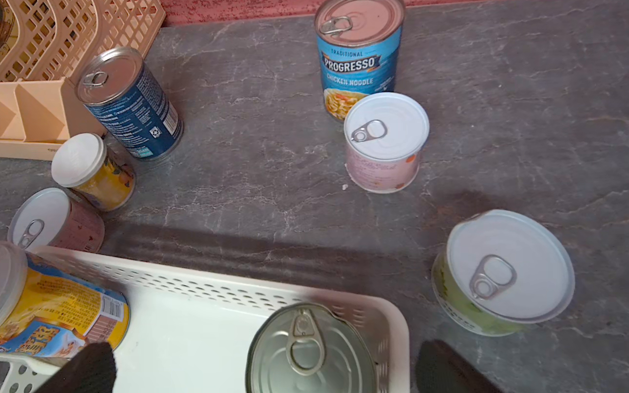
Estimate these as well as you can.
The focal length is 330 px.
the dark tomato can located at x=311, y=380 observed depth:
193 mm
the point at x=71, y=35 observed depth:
462 mm
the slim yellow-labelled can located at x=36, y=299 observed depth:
213 mm
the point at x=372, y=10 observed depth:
326 mm
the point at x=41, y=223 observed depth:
317 mm
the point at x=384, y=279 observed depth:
323 mm
